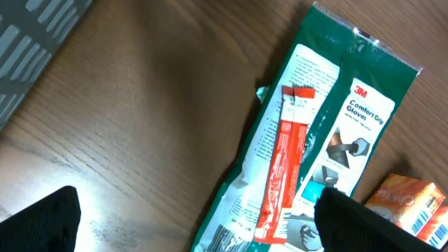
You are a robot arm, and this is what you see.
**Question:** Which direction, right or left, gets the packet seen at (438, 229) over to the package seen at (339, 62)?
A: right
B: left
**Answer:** B

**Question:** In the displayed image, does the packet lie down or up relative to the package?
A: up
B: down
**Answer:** B

